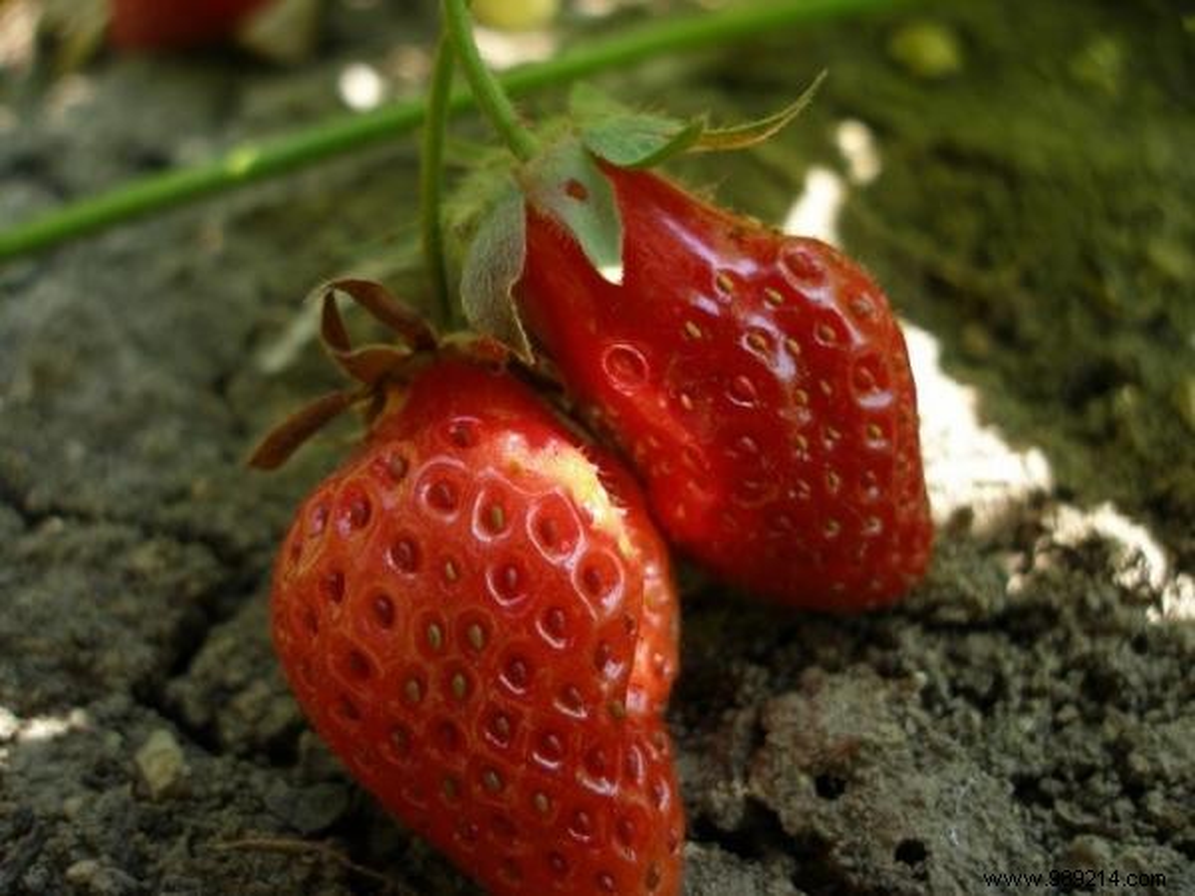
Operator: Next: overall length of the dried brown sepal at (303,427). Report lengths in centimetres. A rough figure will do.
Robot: 1 cm
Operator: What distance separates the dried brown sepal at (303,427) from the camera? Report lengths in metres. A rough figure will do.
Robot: 0.18 m
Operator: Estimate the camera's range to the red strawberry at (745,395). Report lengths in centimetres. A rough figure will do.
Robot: 18 cm
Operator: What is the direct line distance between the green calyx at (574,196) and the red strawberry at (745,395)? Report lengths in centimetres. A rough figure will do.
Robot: 2 cm
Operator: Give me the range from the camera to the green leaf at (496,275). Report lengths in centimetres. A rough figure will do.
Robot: 17 cm
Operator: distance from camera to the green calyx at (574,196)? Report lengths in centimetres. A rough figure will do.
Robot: 18 cm
